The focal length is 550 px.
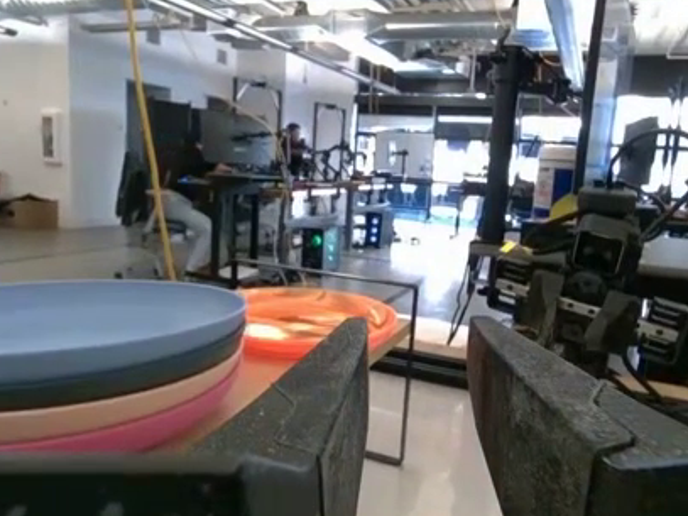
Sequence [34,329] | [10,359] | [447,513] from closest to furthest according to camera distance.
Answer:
[10,359], [34,329], [447,513]

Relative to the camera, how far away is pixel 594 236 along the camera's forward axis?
1.751 ft

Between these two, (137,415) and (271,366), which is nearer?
(137,415)

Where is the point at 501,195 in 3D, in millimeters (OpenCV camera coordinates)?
(312, -124, 1071)

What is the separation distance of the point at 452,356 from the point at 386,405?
180mm

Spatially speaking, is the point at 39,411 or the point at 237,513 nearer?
the point at 237,513

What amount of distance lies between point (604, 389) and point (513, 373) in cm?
1.2

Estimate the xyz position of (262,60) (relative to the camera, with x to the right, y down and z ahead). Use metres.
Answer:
(-0.755, -1.852, 5.146)

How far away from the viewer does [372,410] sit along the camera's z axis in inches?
25.29

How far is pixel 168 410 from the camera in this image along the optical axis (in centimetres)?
24.2

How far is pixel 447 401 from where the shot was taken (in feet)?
2.196

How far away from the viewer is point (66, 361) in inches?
8.35

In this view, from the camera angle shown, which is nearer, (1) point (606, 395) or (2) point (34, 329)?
(1) point (606, 395)

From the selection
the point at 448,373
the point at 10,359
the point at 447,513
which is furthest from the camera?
the point at 448,373

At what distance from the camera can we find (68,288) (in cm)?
38.5

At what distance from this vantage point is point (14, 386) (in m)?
0.207

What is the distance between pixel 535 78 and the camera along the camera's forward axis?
1.097 metres

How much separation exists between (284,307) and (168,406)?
0.275 metres

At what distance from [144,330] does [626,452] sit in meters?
0.350

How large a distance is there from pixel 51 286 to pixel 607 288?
483 millimetres

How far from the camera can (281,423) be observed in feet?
0.214

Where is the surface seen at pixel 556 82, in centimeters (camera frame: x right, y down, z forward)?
(46.6, -38.5, 116.9)
